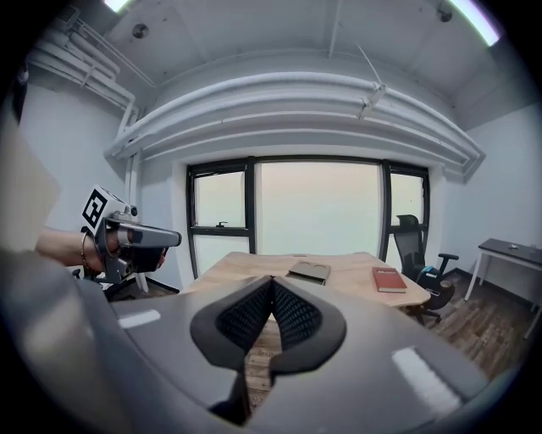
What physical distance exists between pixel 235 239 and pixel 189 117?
1.395 metres

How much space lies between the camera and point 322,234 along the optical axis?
1463 mm

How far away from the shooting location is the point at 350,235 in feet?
4.683

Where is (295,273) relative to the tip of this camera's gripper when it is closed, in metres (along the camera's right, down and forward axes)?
(0.148, 0.321, 0.661)

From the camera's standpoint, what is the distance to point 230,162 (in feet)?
4.791

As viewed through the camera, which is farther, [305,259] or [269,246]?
[269,246]

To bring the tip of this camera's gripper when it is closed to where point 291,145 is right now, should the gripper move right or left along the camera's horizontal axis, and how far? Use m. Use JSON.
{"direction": "right", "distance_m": 0.177}

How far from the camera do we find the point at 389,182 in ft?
4.083

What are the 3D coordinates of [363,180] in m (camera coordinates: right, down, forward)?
(1.111, -0.428, 1.369)

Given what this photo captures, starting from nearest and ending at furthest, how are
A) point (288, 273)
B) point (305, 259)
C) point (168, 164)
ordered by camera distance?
1. point (288, 273)
2. point (305, 259)
3. point (168, 164)

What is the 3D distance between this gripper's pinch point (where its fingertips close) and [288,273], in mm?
754

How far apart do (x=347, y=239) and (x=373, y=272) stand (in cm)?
77.8

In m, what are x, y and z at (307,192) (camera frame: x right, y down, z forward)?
(0.396, -0.256, 1.456)

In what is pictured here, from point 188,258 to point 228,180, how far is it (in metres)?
1.199

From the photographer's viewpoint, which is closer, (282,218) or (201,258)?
(282,218)

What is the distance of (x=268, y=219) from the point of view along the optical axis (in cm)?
153.1

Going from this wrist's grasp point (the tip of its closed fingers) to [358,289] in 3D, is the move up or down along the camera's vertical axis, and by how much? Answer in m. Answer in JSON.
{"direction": "down", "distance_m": 0.367}

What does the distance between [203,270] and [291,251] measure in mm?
1312

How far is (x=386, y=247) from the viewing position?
130.2 cm

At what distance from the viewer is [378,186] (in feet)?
4.429

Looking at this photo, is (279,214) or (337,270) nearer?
(337,270)

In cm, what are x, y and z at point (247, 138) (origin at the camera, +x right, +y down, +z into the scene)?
(-26.0, -75.6, 115.0)

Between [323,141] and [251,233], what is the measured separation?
1.235 m

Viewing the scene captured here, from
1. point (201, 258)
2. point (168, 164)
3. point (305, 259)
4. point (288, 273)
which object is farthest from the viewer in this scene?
point (201, 258)

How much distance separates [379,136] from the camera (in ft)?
3.308

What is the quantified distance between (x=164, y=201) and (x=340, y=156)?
219.3 cm

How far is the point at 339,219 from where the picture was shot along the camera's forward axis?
56.35 inches
